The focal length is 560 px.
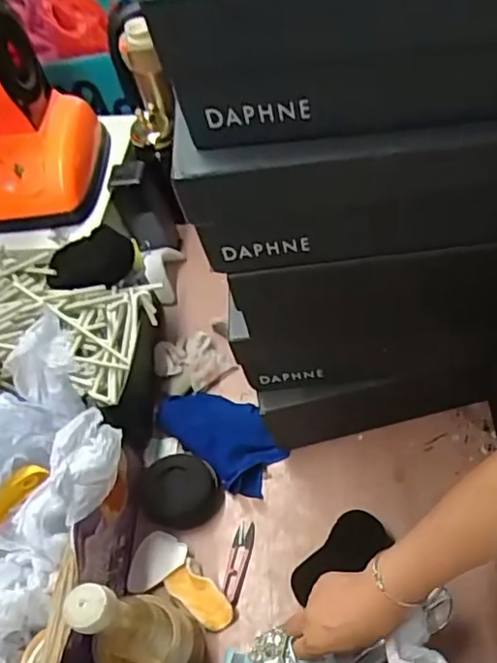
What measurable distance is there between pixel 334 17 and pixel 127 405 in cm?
51.4

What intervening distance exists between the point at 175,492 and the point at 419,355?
337 millimetres

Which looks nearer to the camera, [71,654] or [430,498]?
[71,654]

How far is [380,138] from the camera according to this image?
461 mm

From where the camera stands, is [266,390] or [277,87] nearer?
[277,87]

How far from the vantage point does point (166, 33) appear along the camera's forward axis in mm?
428

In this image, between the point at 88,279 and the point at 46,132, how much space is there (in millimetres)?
219

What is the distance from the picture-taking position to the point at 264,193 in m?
0.475

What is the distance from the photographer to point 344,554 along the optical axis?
59.2 cm

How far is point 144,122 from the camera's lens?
953mm

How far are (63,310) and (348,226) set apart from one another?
17.98 inches

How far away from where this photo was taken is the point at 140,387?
0.794 meters

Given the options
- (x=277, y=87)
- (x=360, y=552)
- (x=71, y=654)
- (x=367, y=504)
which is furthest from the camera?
(x=367, y=504)

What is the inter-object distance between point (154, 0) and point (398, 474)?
1.640 ft

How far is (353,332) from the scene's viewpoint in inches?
23.71

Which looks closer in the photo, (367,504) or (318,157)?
(318,157)

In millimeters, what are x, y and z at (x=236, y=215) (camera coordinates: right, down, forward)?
(-3, -81, 491)

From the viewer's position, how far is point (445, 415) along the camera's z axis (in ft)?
2.316

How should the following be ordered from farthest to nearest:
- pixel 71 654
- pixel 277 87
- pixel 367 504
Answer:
pixel 367 504 > pixel 71 654 > pixel 277 87

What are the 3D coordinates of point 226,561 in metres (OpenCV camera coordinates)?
(-0.029, 0.271, 0.643)

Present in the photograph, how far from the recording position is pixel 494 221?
0.491 metres

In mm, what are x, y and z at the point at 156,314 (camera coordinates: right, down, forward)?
(-111, -9, 816)

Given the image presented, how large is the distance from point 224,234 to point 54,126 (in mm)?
504
